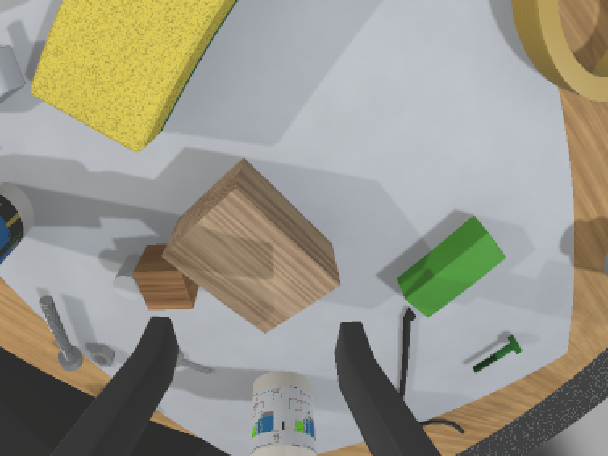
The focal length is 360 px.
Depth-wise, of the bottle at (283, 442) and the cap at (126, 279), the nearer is the cap.
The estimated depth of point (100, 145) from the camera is 7.0 in.
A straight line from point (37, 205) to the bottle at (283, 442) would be 9.4 in long.
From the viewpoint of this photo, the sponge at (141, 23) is 4.6 in away.
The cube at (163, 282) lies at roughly 7.6 in from the camera.
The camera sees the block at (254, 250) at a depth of 6.8 in.
